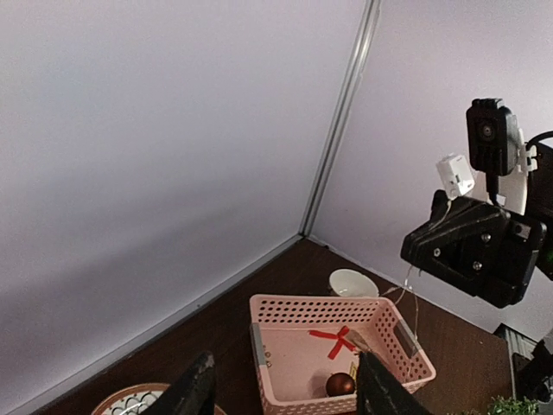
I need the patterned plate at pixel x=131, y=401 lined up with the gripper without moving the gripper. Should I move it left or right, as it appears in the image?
right
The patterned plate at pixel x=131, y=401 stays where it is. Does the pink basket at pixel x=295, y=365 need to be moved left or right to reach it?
left
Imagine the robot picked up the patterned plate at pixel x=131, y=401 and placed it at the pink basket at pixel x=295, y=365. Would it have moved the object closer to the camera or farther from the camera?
farther
